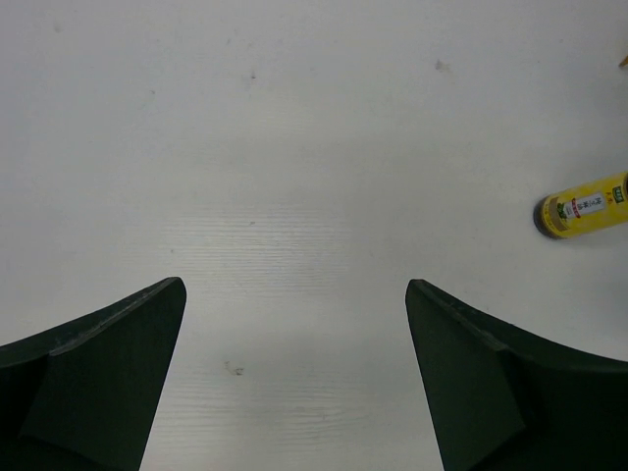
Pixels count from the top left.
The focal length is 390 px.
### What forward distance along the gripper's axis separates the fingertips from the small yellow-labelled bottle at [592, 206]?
5.6 in.

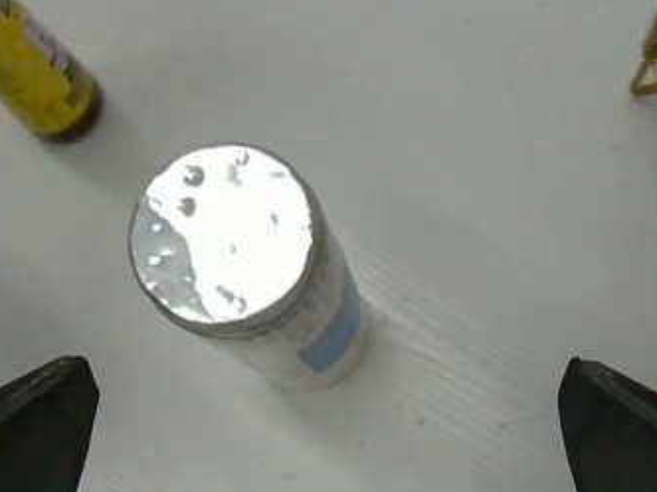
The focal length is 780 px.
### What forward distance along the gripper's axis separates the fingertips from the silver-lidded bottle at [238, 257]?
2.6 in.

